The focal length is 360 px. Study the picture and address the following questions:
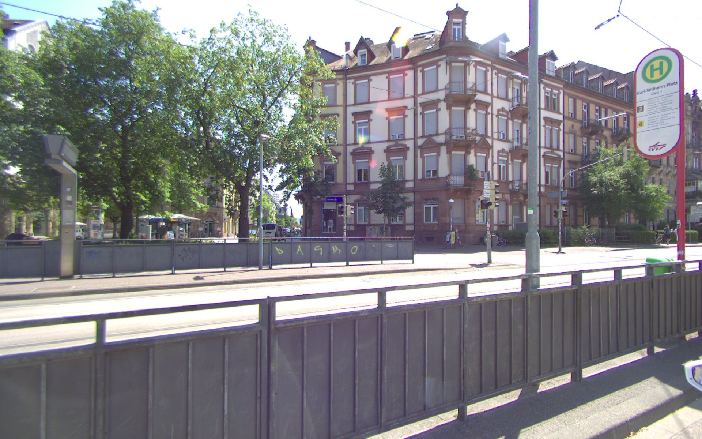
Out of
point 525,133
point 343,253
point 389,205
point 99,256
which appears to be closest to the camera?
point 525,133

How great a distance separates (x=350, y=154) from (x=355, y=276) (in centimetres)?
2483

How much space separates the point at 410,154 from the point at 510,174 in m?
9.62

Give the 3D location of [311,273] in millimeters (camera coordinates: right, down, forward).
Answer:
(-1209, 1433, 10364)

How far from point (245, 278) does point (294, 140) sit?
8655 mm

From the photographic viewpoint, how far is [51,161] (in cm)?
781

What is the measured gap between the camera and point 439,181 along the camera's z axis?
99.5 ft

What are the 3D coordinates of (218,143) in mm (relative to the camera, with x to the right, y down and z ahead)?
(-7249, -4021, 19292)

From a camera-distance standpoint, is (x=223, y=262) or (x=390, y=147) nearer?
(x=223, y=262)

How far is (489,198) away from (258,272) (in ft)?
33.7

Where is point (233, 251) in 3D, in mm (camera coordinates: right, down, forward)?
(-3732, 860, 11185)

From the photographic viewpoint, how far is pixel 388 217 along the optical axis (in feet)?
108

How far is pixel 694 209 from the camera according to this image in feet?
144

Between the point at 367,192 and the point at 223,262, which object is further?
the point at 367,192

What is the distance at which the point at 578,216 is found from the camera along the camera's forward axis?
127 ft

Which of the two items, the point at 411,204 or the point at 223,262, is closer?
the point at 223,262

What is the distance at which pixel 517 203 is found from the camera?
34.0 m

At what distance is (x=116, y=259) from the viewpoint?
9.65 metres

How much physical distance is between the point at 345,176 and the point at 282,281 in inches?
1004

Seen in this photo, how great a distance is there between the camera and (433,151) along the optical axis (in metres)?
30.7

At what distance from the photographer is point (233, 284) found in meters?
8.94

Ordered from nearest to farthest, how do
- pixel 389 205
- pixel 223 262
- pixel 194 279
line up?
pixel 194 279
pixel 223 262
pixel 389 205

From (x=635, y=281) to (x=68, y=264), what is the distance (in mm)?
11640
